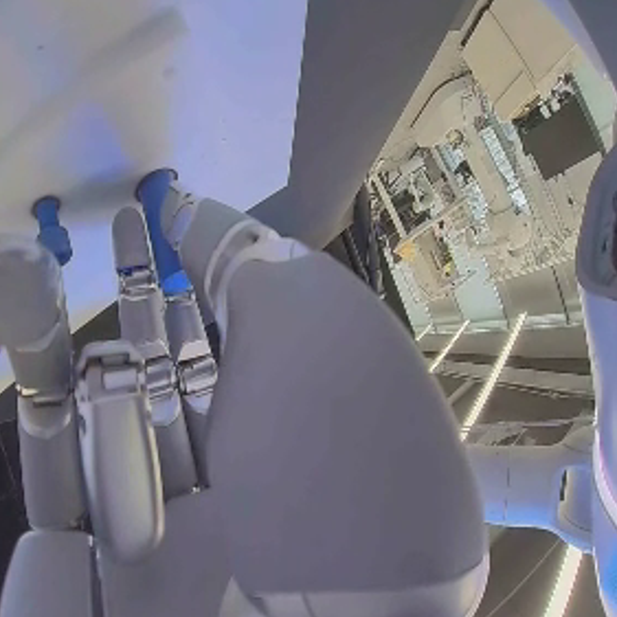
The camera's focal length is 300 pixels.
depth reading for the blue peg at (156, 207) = 4.3 inches
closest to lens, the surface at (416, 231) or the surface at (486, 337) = the surface at (416, 231)
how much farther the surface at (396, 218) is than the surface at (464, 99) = 31.5 inches
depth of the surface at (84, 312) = 7.1 inches
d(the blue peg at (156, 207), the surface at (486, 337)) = 180.2 inches
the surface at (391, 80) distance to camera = 7.4 inches
